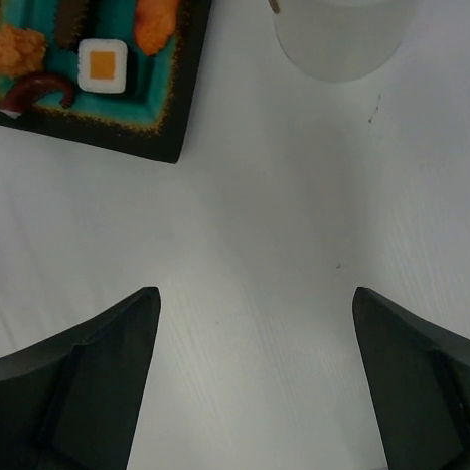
From the fingertips, how far forward (along the gripper axis) is the food at <15, 52> (cm)? Return JSON.
Answer: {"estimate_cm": 22.9}
Which way is the food at <15, 52> from the fingertips, left or right, and how far (cm)? Return JSON. Count right as positive.
Answer: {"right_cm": -18.7}
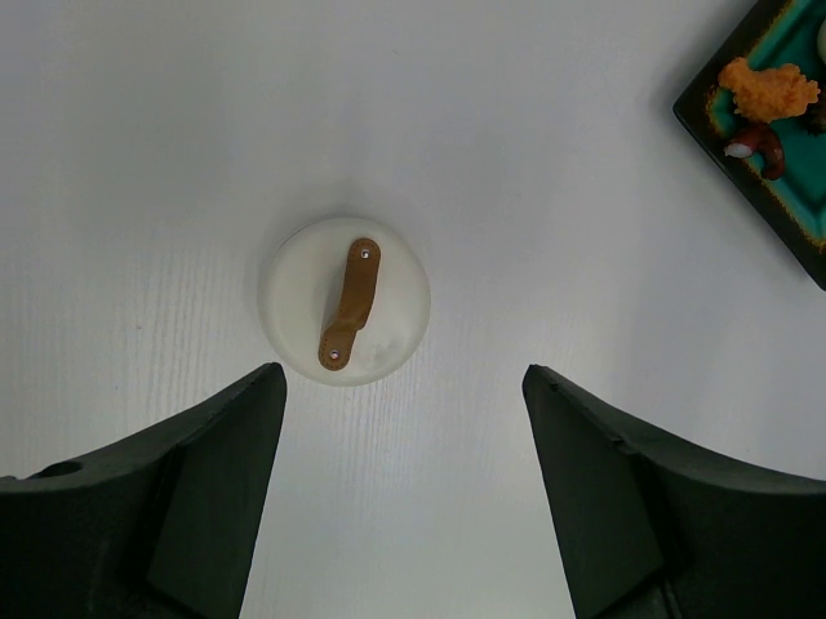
From the fingertips, how far forward (along the gripper axis) is the food at <769, 96> (cm)? Return JSON.
Answer: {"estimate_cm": 25.0}
Which way is the tray at <776, 35> from the fingertips, left or right, and how far (cm)? Return JSON. Count right as positive.
Answer: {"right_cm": 26.2}
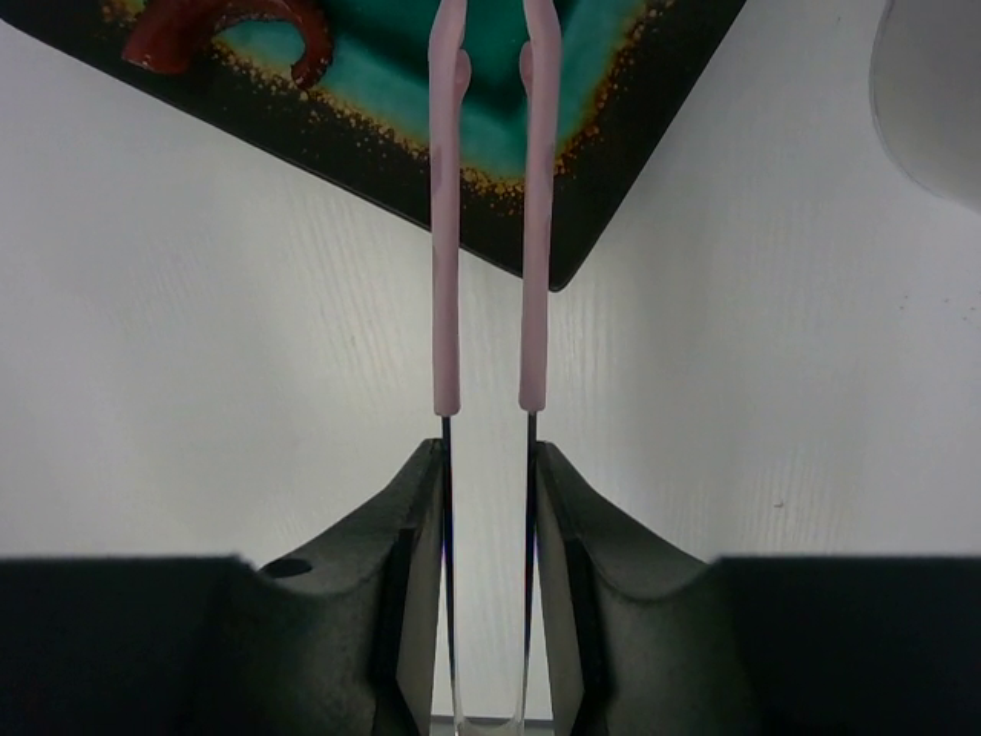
From the fingertips, how far forward (along the gripper axis) is the brown-red food at <172, 29> (cm)? Return JSON.
Answer: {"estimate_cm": 11.0}
Which way is the brown-red food at <172, 29> from the fingertips, left or right, and how far (cm)? Return JSON. Count right as positive.
Answer: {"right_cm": -9.4}
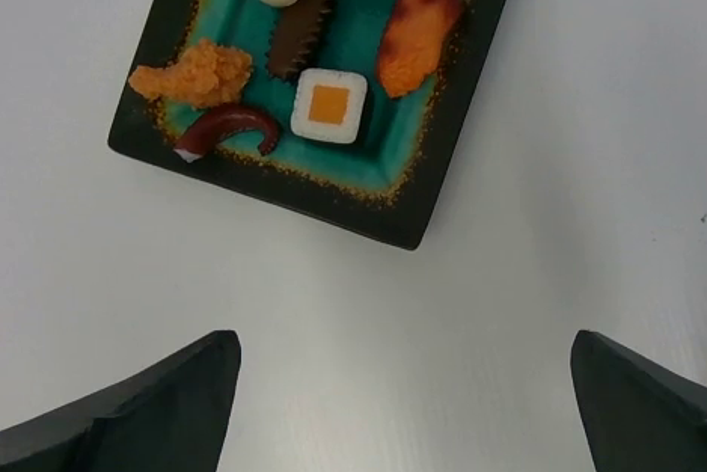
From the fingertips, how far forward (along the gripper axis) is the food at <425, 14> (cm)? Return JSON.
Answer: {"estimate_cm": 23.6}
Which way is the food at <425, 14> from the fingertips, left or right, and how far (cm)? Return JSON. Use signs: + is right.
Answer: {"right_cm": 1.1}
